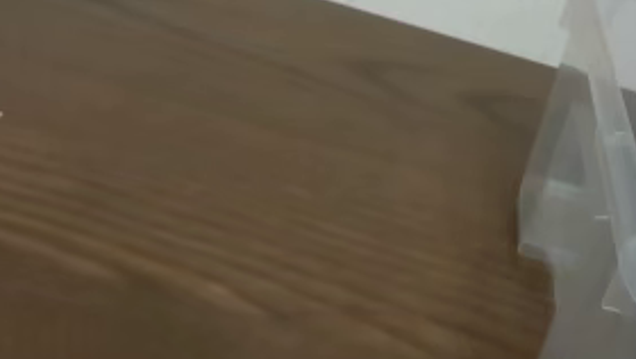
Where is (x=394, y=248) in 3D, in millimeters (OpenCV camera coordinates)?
(40, 36, 383)

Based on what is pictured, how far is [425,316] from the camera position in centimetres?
34.8

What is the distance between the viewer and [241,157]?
1.386 feet

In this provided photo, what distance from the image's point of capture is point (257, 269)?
354 millimetres

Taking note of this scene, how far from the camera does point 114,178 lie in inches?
15.26

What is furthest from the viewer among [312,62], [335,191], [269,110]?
[312,62]

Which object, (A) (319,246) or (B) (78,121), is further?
(B) (78,121)

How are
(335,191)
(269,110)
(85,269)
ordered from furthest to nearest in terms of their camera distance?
(269,110) → (335,191) → (85,269)

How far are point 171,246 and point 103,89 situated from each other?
0.137 metres

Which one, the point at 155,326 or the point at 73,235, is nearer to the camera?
the point at 155,326

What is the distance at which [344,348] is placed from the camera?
0.324 m

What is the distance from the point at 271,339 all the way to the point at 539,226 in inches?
6.69

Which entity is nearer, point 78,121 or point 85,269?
point 85,269

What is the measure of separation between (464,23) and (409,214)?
259mm

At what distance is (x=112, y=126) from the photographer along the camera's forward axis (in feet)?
1.385

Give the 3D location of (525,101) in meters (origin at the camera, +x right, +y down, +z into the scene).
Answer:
(0.160, -0.060, 0.550)

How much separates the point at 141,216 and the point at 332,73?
202 millimetres

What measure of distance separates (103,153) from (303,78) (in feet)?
0.512

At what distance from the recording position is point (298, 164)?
42.6 cm

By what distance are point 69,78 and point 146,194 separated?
0.111 m

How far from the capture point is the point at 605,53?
0.956 ft

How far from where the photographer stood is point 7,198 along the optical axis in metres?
0.362

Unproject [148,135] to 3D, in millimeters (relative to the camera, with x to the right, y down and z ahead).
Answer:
(-90, -25, 421)
